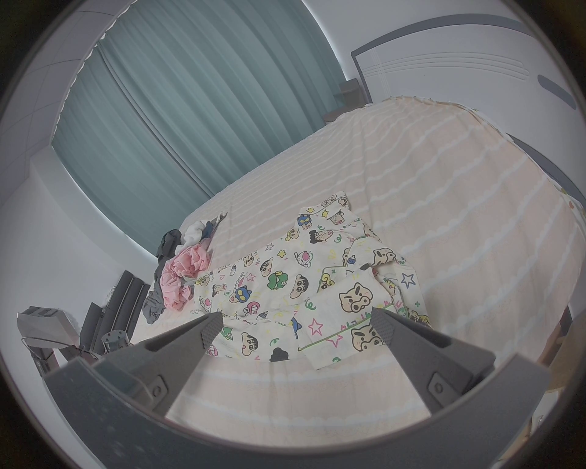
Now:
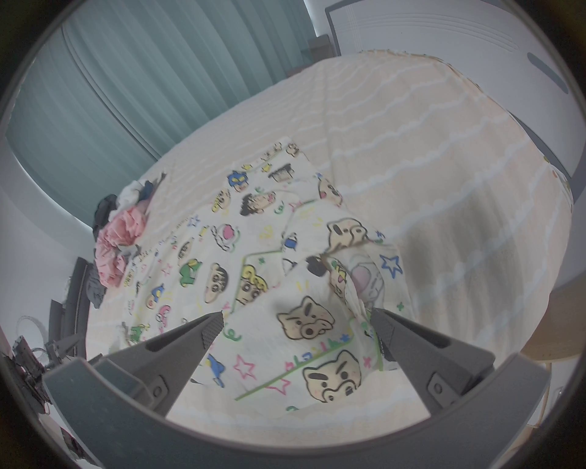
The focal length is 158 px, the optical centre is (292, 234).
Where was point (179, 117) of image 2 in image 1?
[230, 160]
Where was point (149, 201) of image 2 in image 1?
[211, 239]
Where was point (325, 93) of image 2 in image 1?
[364, 153]
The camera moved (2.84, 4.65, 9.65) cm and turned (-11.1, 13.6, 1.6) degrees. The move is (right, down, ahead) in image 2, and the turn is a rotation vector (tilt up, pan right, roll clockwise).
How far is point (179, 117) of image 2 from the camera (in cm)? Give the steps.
Match in image 1: (230, 160)
Lens distortion: too large to triangulate
Estimated depth ≈ 95.5 cm
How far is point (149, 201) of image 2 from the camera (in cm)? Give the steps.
Match in image 1: (211, 239)
Lens distortion: too large to triangulate
Estimated depth ≈ 50.7 cm
